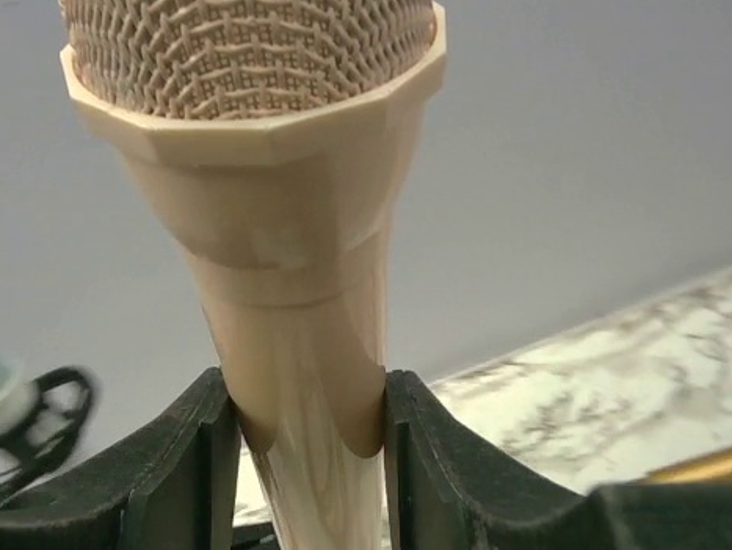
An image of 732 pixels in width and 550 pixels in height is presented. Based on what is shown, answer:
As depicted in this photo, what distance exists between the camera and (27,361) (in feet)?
2.02

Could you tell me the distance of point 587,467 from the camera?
0.54m

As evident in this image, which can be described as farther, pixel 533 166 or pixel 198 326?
pixel 198 326

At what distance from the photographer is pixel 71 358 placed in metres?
0.62

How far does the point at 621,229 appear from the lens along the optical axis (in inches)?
24.17

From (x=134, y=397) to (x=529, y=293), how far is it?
17.30 inches

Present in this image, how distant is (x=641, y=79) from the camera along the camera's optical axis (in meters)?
0.53

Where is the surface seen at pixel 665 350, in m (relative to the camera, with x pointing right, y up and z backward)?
(0.289, -0.073, -0.601)

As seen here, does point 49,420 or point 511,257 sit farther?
point 511,257

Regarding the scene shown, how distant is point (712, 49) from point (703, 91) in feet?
0.12

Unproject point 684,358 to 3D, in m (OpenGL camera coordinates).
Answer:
(0.299, -0.079, -0.586)

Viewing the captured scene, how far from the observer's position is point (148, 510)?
7.2 centimetres

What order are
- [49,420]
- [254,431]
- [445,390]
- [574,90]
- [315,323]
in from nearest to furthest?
[315,323] → [254,431] → [49,420] → [574,90] → [445,390]

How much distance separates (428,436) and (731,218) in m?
0.64

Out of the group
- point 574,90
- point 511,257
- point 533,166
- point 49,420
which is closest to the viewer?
point 49,420

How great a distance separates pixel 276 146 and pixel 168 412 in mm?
61

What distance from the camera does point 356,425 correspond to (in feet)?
0.41

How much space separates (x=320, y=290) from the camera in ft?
0.31

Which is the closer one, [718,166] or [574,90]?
[574,90]

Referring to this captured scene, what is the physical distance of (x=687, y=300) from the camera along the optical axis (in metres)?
0.64

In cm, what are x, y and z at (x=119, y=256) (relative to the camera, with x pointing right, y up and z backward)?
(-22.8, 1.7, -56.2)

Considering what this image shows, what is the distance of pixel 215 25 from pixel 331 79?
0.046 ft
